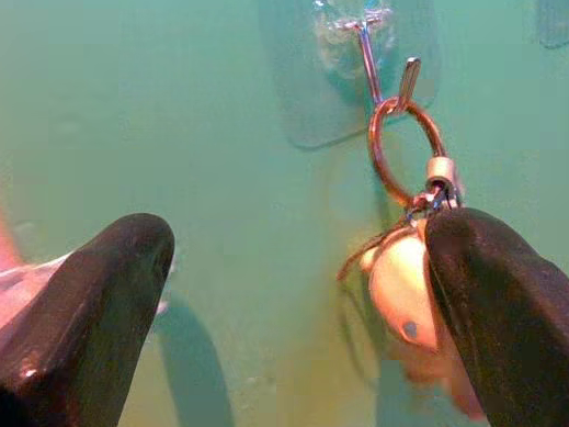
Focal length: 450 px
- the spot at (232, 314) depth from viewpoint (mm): 145
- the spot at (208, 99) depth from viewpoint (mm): 128
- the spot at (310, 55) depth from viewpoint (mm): 139
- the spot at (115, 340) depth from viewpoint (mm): 73
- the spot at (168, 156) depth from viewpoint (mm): 126
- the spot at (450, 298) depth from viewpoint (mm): 92
